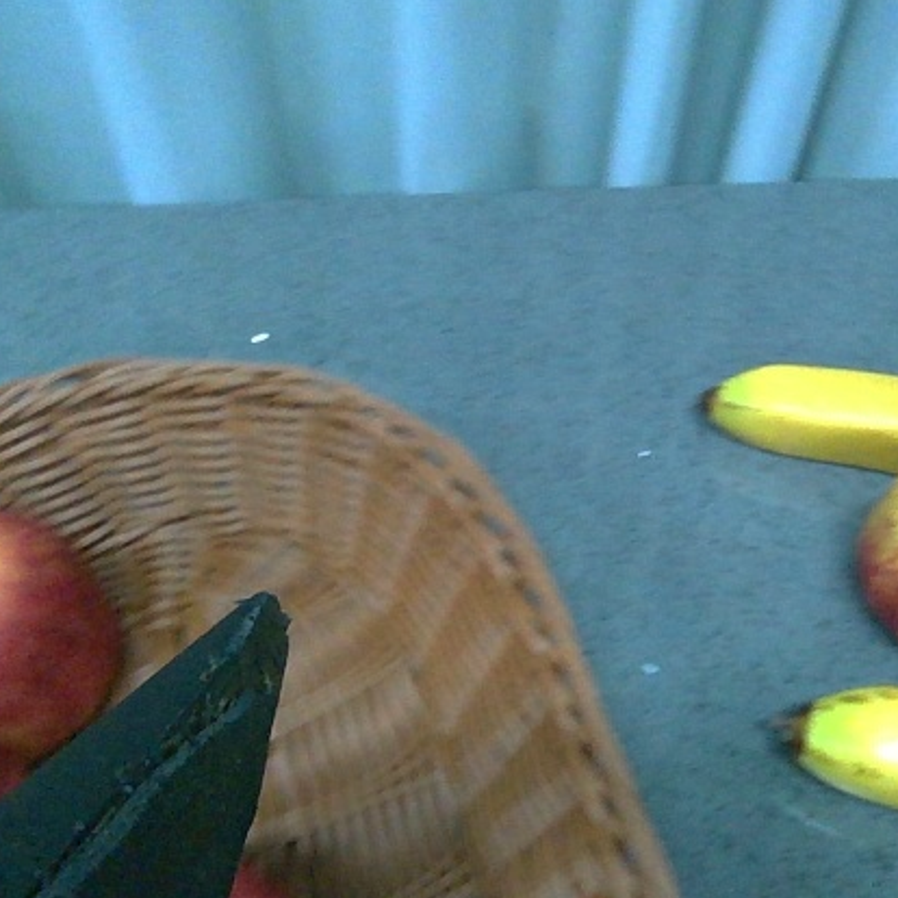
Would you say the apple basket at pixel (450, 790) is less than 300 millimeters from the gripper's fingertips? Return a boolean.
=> True
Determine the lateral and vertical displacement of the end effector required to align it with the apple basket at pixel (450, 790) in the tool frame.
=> 40 millimeters to the left, then 150 millimeters down
